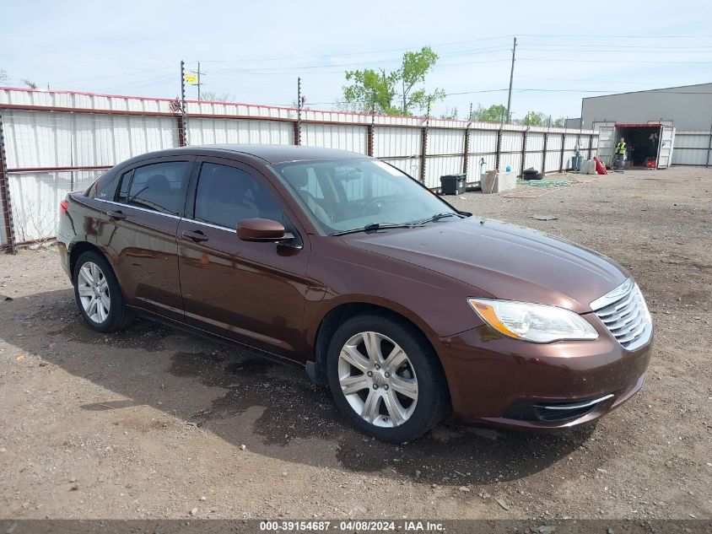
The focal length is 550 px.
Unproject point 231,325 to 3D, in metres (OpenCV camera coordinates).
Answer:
(-0.88, 0.41, 3.92)

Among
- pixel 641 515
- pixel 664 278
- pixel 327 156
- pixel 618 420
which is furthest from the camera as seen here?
pixel 664 278

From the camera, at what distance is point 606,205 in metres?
16.3

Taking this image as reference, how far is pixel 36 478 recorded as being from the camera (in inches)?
116

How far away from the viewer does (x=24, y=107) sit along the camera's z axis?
852 centimetres

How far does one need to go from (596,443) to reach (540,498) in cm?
72

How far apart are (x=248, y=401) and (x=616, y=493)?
2325mm

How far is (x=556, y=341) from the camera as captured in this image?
278cm

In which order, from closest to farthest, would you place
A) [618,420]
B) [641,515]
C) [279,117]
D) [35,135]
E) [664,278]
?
1. [641,515]
2. [618,420]
3. [664,278]
4. [35,135]
5. [279,117]

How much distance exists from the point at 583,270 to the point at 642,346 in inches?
21.0

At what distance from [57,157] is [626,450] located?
30.5ft

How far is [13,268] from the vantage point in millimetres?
7695

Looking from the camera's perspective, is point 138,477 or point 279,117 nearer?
point 138,477

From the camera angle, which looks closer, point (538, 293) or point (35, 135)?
point (538, 293)

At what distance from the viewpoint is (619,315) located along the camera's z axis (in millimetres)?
3112

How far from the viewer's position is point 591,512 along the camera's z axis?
8.92 feet

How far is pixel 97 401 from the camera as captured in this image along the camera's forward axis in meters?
3.82

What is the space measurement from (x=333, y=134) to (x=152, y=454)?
12553 mm

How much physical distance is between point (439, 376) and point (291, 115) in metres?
11.3

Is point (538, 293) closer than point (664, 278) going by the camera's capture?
Yes

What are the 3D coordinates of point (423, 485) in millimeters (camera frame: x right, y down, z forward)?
(357, 1149, 2908)

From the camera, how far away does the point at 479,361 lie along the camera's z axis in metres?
2.83

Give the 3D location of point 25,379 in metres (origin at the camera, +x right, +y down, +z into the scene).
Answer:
(-2.49, 0.84, 4.17)
